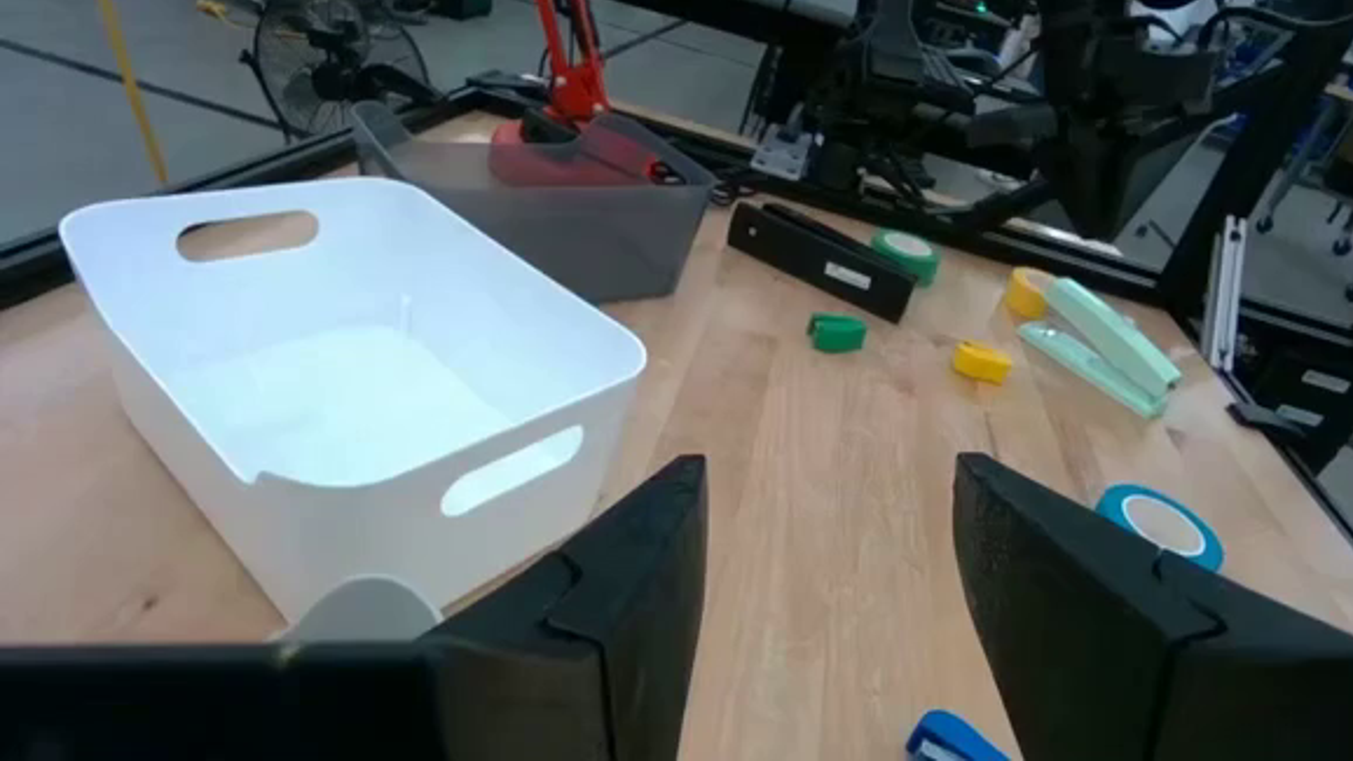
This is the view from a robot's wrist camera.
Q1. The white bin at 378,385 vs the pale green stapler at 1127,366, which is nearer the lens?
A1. It's the white bin.

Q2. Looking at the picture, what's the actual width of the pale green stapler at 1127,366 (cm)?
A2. roughly 5.1 cm

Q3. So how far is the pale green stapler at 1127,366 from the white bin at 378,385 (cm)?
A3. About 48.9 cm, straight-line.

